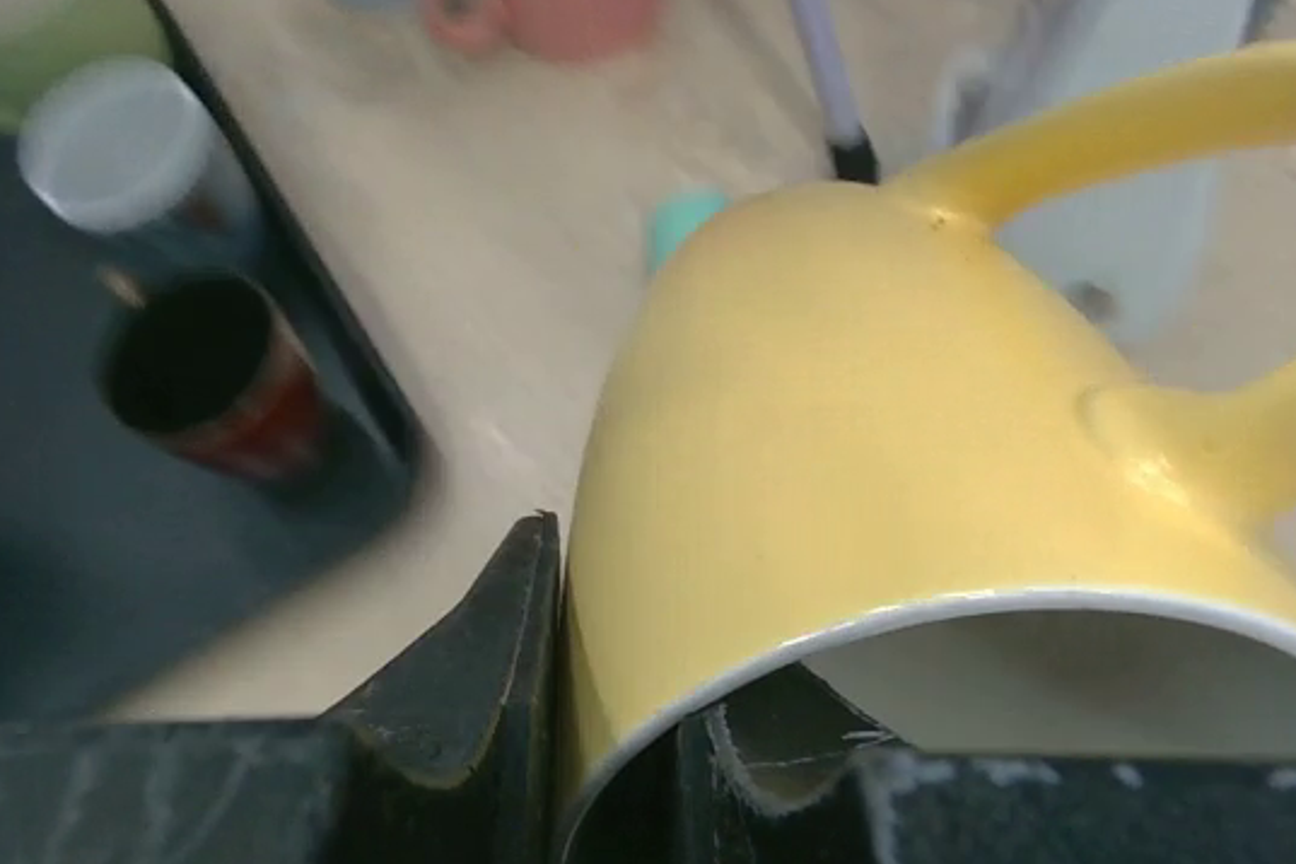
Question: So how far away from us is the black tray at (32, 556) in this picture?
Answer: Around 43.4 cm.

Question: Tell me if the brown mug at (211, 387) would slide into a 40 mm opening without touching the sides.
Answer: Nope

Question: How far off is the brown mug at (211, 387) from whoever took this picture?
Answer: 40.7 cm, roughly.

